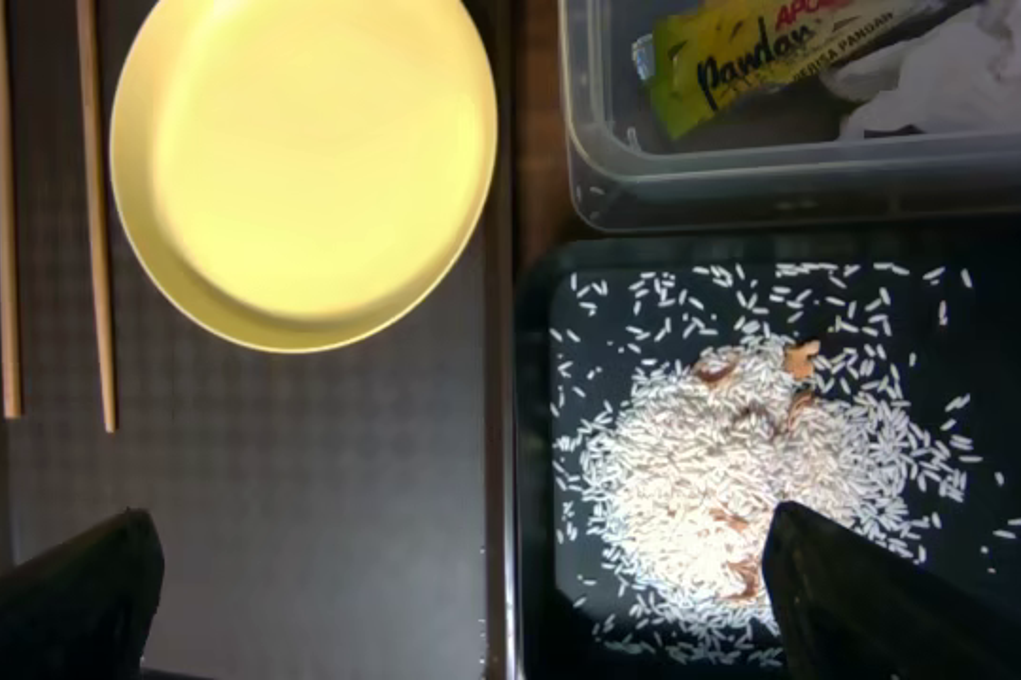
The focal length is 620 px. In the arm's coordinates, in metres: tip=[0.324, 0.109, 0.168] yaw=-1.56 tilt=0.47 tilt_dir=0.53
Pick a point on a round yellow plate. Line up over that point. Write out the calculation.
Round yellow plate: at (307, 112)
Spot straight below the gripper: (552, 406)
Gap right in the image ≈ -0.114 m
Gap up in the image ≈ 0.134 m
Image right, in the arm's axes = (cos(yaw), sin(yaw)) = (cos(-1.56), sin(-1.56)) = (0.011, -1.000)
Image up, in the arm's axes = (-sin(yaw), cos(yaw)) = (1.000, 0.011)
Move = gap right · image right + gap up · image up = -0.114 · (0.011, -1.000) + 0.134 · (1.000, 0.011) = (0.133, 0.115) m
Target = tip + move = (0.324, 0.109) + (0.133, 0.115) = (0.457, 0.224) m
Distance to move = √(0.133² + 0.115²) = 0.176 m
Lined up to begin with (within 0.02 m)? 0.176 ≥ 0.02, so no
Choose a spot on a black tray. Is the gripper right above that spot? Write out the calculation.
Black tray: at (982, 357)
Spot straight below the gripper: (552, 406)
Gap right in the image ≈ 0.158 m
Gap up in the image ≈ 0.024 m
Image right, in the arm's axes = (cos(yaw), sin(yaw)) = (cos(-1.56), sin(-1.56)) = (0.011, -1.000)
Image up, in the arm's axes = (-sin(yaw), cos(yaw)) = (1.000, 0.011)
Move = gap right · image right + gap up · image up = 0.158 · (0.011, -1.000) + 0.024 · (1.000, 0.011) = (0.026, -0.158) m
Target = tip + move = (0.324, 0.109) + (0.026, -0.158) = (0.350, -0.049) m
Distance to move = √(0.026² + (-0.158)²) = 0.160 m
Lined up (within 0.02 m)? 0.160 ≥ 0.02, so no
